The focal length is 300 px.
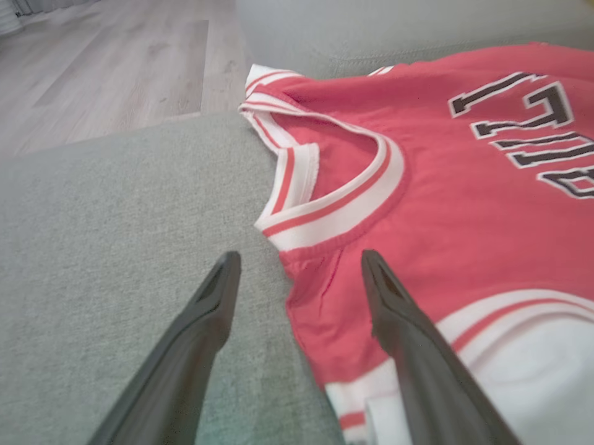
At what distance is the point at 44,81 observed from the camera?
4.601 ft

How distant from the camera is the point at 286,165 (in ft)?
0.467

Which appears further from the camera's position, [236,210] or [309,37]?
[309,37]

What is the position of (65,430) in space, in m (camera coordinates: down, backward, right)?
(0.073, -0.099, -0.081)

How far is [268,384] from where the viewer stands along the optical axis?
4.01 inches

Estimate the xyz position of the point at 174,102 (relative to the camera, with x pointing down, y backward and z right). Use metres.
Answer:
(-0.439, -1.121, -0.447)

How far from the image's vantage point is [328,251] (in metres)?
0.125

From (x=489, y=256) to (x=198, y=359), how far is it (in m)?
0.115

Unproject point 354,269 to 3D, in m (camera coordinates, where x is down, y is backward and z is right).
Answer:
(0.019, -0.120, 0.023)

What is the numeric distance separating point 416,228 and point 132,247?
139 millimetres

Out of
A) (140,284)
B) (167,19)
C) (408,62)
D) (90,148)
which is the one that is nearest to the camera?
(140,284)

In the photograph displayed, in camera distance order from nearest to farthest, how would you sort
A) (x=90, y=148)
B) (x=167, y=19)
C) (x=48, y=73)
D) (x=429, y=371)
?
(x=429, y=371) < (x=90, y=148) < (x=48, y=73) < (x=167, y=19)

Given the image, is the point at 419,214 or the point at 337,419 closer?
the point at 337,419

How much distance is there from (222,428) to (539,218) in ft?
0.507

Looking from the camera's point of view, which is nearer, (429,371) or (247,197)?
(429,371)

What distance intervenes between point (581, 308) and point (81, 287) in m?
0.200

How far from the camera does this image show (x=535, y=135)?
0.578 ft

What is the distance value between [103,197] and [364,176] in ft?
0.527

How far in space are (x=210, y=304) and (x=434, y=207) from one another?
11.3cm

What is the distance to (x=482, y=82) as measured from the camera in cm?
19.6

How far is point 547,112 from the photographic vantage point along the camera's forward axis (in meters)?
0.181

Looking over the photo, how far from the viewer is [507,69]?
21.0 centimetres

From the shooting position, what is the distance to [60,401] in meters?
0.105
